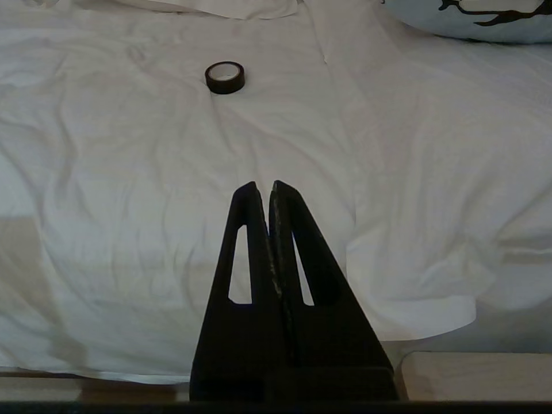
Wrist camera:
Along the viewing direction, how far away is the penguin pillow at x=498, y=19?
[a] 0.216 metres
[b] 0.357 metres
[b] 0.357 metres
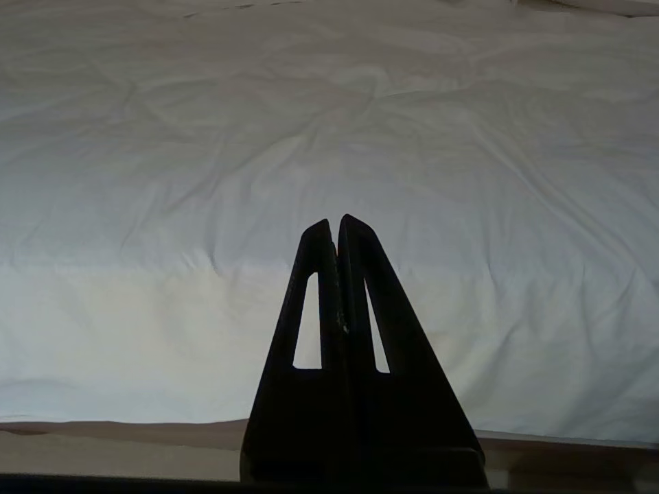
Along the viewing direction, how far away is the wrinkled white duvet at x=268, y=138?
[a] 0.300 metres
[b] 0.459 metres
[b] 0.459 metres
